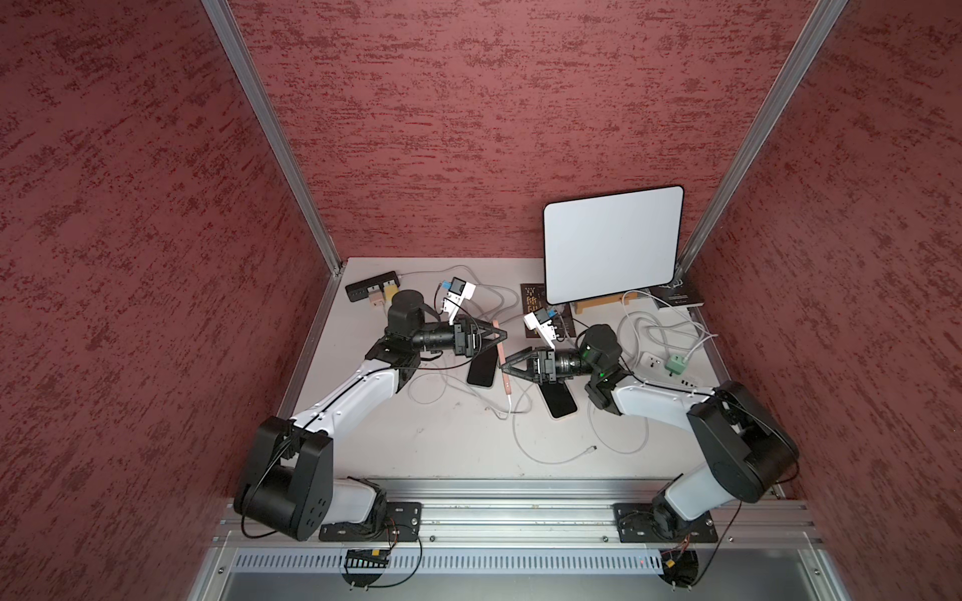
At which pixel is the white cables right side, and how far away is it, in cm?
(645, 315), 111.2 cm
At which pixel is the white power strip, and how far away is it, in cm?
(648, 364), 96.6 cm
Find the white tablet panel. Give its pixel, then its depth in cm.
(614, 244), 105.9 cm
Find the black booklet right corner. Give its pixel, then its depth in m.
(680, 294), 1.142 m
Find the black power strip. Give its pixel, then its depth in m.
(358, 291), 1.115 m
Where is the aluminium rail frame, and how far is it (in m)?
(766, 549), 0.775 m
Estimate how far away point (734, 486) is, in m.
0.47
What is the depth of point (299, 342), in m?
1.05
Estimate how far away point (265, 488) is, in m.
0.43
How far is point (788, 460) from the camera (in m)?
0.46
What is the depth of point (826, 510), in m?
0.73
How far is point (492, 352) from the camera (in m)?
1.01
